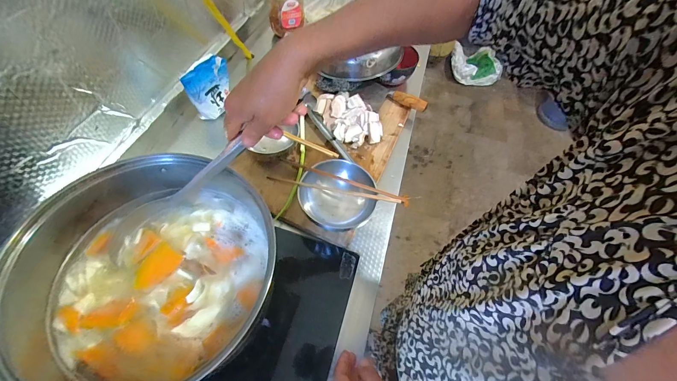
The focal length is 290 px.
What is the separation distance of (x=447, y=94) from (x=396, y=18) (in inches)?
82.67

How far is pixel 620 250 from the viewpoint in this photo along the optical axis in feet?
0.554

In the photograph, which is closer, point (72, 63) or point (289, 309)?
point (72, 63)

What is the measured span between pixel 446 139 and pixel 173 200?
71.29 inches

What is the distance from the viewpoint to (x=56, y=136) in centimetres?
48.4

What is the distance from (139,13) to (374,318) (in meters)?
1.279

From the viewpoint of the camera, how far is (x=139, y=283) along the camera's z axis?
38.8 cm

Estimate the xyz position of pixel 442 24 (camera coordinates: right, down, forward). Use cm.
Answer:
(10.2, -16.4, 28.3)

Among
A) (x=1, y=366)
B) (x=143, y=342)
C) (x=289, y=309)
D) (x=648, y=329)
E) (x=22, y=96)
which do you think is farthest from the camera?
(x=289, y=309)

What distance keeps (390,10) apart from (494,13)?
0.310ft

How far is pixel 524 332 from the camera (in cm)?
20.6

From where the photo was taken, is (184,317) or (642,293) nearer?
(642,293)

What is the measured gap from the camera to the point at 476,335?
0.249m

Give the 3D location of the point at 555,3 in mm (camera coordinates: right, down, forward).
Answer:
(169, -145, 223)

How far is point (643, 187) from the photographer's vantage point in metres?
0.178

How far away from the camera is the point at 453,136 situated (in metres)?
1.944

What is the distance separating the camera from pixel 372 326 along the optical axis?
4.068ft

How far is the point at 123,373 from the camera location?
341 millimetres

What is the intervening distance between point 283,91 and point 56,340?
15.75 inches

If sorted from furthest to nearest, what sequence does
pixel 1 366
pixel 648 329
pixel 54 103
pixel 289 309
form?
pixel 289 309 → pixel 54 103 → pixel 1 366 → pixel 648 329

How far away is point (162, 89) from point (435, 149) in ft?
5.137

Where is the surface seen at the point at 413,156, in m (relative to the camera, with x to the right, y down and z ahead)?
(0.468, -0.211, 1.786)

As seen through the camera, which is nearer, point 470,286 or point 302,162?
point 470,286
